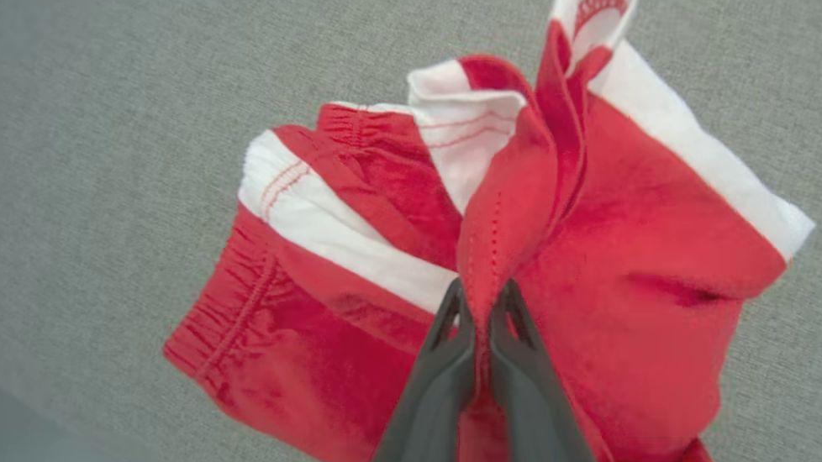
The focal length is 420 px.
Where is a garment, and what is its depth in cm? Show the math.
Location: (301, 324)
Edges: (255, 140), (746, 298)
Span in the image = sqrt((746 - 255)^2 + (298 - 140)^2) = 516 px
Physical span ≈ 17.3 cm
Distance from the camera = focal length * physical span / span in the image = 420 * 17.3 / 516 = 14.1 cm
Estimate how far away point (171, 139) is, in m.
0.202
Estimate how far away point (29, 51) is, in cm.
21.6
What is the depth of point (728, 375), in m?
0.171
